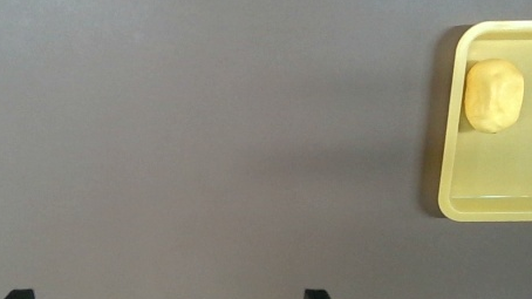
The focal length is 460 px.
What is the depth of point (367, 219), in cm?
64.9
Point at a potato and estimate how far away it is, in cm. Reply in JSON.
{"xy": [492, 94], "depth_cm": 55.1}
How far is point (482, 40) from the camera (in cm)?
57.6
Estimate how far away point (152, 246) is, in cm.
67.9
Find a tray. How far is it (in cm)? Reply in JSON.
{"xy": [502, 204], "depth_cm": 62.6}
